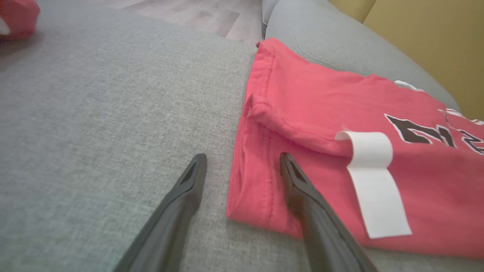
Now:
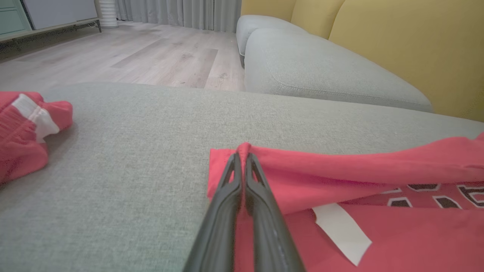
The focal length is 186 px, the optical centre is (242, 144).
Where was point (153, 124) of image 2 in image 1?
[142, 54]
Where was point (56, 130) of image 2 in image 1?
[5, 30]
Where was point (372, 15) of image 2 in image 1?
[418, 5]
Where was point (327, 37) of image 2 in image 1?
[362, 21]
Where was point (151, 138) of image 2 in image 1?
[134, 69]
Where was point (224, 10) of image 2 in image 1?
out of view
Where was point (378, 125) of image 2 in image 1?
hidden
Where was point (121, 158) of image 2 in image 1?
[84, 84]
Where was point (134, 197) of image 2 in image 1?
[85, 138]
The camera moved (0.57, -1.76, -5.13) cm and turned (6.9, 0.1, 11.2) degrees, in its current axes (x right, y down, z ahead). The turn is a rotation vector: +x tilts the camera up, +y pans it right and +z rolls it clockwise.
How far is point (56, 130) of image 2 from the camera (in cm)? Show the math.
Match in image 1: (5, 30)
Lens distortion: too large to triangulate
Depth ≈ 16.7 cm
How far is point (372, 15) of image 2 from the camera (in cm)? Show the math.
Match in image 1: (418, 5)
Lens distortion: too large to triangulate
Depth ≈ 93.1 cm
